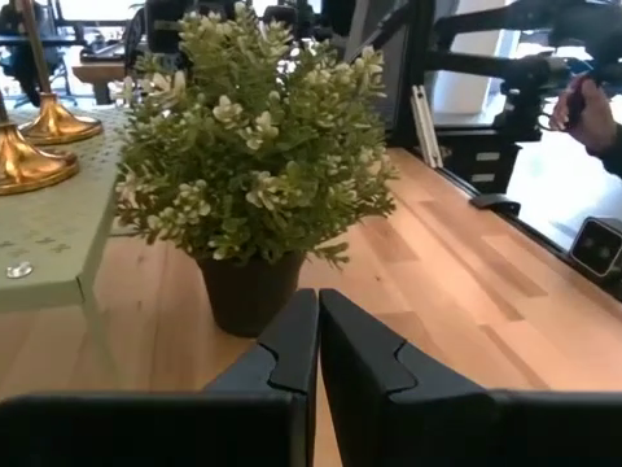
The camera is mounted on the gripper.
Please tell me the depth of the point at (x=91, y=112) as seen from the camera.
It's 15.8 inches away.

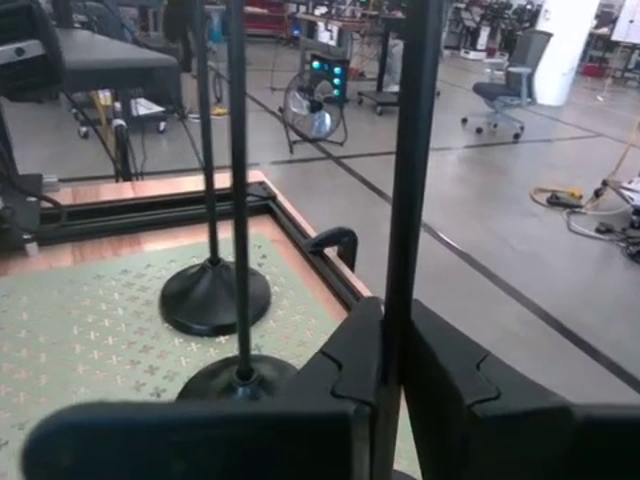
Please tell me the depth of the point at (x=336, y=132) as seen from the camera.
It's 155.7 inches away.

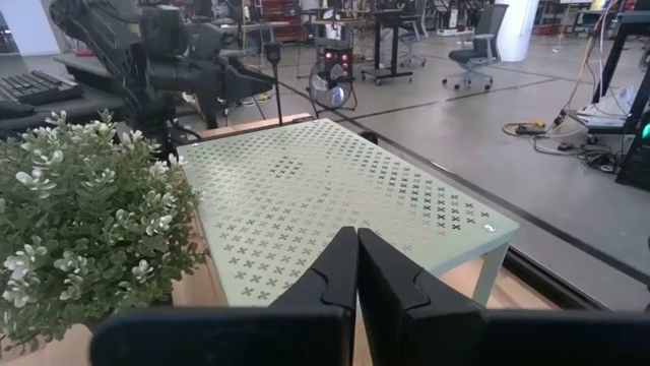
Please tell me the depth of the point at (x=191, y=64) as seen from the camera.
It's 20.1 inches away.

